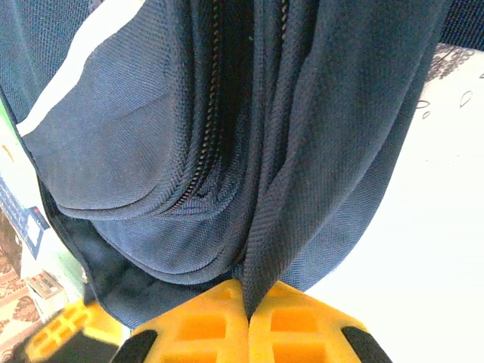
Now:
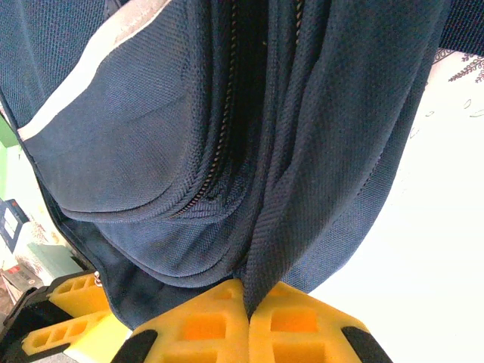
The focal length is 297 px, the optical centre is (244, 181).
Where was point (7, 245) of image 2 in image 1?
[31, 252]
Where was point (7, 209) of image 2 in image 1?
[29, 216]
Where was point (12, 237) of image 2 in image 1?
[35, 244]
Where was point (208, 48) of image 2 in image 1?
moved
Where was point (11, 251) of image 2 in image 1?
[35, 258]
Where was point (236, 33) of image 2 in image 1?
moved
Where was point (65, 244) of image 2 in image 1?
hidden
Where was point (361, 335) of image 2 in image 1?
on the gripper
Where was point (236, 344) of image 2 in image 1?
on the gripper
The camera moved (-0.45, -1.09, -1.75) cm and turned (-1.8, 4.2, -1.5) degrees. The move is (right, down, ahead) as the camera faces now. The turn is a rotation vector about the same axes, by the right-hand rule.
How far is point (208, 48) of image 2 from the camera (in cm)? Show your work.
Same point in image 1: it moved, so can't triangulate
Estimated depth ≈ 8.0 cm
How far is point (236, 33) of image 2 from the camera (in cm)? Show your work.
Same point in image 1: it moved, so can't triangulate
Estimated depth ≈ 8.3 cm
